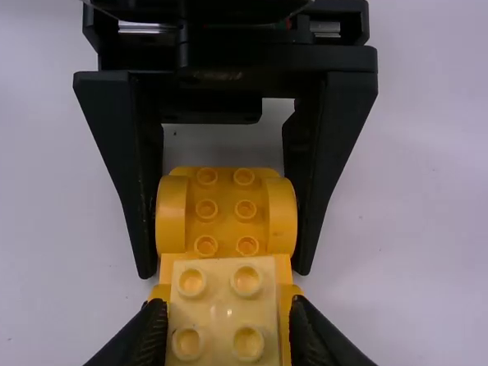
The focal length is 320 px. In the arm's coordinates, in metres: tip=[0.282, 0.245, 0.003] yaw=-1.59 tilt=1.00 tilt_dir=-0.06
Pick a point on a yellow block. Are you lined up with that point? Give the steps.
Yellow block: at (223, 334)
Going straight down, the gripper lands at: (228, 314)
Offset right in the picture ≈ -0.002 m
Offset up in the picture ≈ -0.007 m
Picture right, in the arm's axes = (cos(yaw), sin(yaw)) = (cos(-1.59), sin(-1.59)) = (-0.019, -1.000)
Picture up, in the arm's axes = (-sin(yaw), cos(yaw)) = (1.000, -0.019)
Move = offset right * picture right + offset up * picture up = -0.002 * (-0.019, -1.000) + (-0.007) * (1.000, -0.019) = (-0.007, 0.002) m
New position = tip + move = (0.282, 0.245) + (-0.007, 0.002) = (0.275, 0.247) m
Length of the move = sqrt((-0.007)^2 + 0.002^2) = 0.007 m
Lined up (within 0.02 m)? 0.007 < 0.02, so yes
